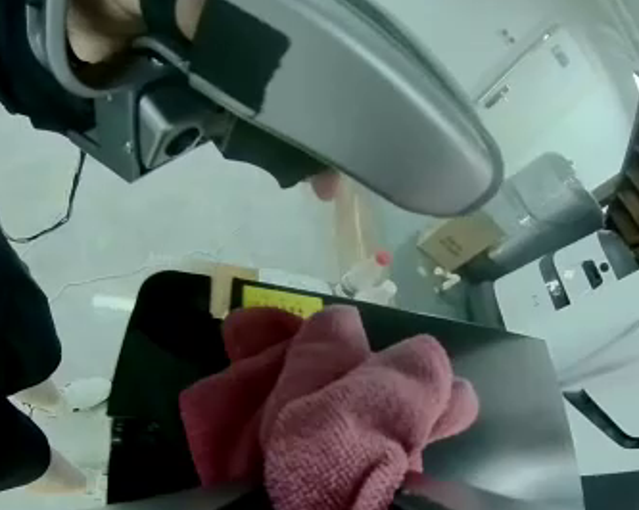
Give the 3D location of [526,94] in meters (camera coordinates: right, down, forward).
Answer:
(2.197, -1.856, 2.669)

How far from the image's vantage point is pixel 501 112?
2888mm

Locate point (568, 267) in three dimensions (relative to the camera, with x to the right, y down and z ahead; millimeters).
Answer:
(1459, 5, 1393)

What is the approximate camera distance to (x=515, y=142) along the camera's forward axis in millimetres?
3120

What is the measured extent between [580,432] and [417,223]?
1.788 metres

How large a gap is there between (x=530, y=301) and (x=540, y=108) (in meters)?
2.609

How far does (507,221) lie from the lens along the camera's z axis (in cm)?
203.3

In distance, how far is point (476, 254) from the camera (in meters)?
1.956

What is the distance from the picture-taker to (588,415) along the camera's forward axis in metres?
0.762

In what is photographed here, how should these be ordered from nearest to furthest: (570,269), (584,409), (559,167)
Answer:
(584,409)
(570,269)
(559,167)

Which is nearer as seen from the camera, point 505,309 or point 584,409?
point 584,409

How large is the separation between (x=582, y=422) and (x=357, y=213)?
1.692 m

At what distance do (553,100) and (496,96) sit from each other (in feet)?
2.313

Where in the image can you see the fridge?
(164, 397)

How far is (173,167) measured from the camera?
1.859 metres

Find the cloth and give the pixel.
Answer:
(336, 432)

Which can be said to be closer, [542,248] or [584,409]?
[584,409]

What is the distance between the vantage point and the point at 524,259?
201.6 cm

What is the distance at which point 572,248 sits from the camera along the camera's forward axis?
4.625 feet
